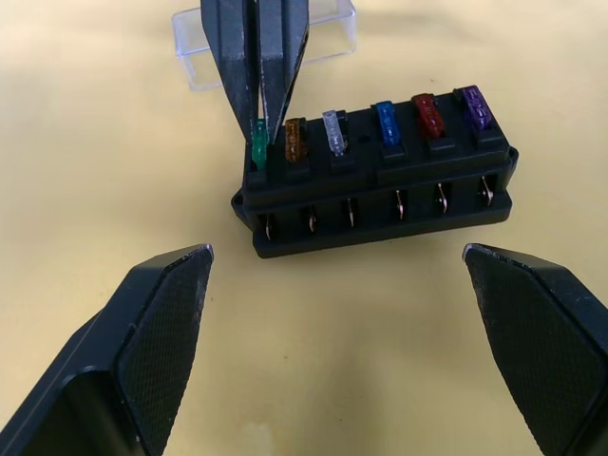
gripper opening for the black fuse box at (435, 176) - 48 mm.
